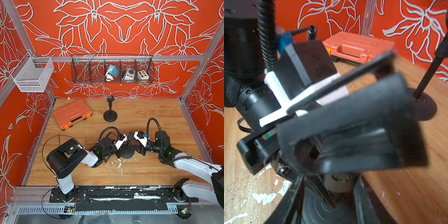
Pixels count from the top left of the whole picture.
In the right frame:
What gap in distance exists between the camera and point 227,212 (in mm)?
185

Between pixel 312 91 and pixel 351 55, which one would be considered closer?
pixel 312 91

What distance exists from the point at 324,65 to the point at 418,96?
342mm

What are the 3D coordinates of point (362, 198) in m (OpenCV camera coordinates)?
(0.016, 0.051, 0.081)

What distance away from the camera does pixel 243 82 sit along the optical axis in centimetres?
14.4

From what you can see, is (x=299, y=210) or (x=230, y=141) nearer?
(x=299, y=210)

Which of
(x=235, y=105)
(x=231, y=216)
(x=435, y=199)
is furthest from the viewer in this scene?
(x=435, y=199)

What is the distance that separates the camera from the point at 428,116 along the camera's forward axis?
0.322 metres

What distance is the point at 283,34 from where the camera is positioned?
0.272 feet

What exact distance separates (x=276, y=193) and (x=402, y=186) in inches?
8.37

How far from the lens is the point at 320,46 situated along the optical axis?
0.083m

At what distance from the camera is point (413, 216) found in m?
0.197

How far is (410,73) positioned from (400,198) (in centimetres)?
41.6

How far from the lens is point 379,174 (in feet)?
0.764

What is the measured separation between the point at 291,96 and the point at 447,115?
413 millimetres

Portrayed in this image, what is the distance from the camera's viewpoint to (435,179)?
0.235 metres

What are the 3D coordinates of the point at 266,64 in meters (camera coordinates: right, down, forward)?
(-0.054, -0.034, 0.094)

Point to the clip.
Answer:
(348,124)
